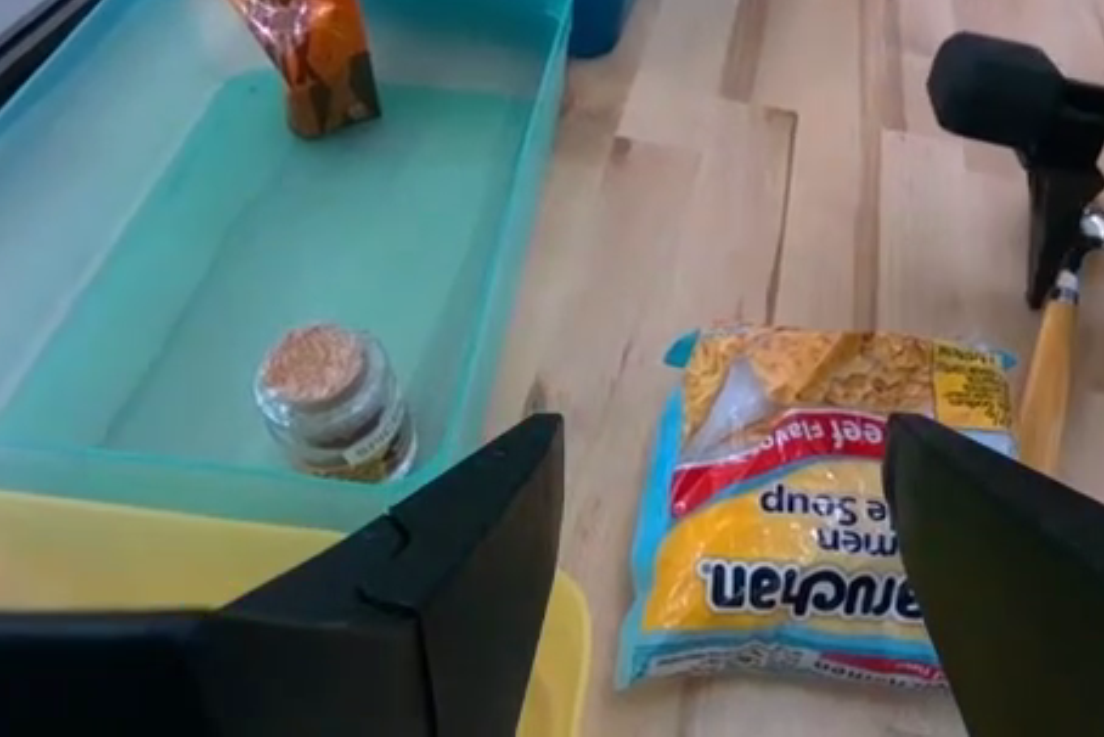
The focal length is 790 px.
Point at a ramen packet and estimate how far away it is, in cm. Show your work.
Pixel: (767, 575)
Endpoints: (810, 671), (830, 334)
Apparent size = sqrt((830 - 810)^2 + (671 - 334)^2) = 338 px
Real size: about 10.0 cm
Distance = focal length * real size / apparent size = 790 * 10.0 / 338 = 23.4 cm
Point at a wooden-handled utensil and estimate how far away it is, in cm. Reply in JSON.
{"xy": [1044, 404], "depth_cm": 30.8}
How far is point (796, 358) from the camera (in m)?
0.246
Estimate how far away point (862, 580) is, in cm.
22.0
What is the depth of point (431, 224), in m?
0.344
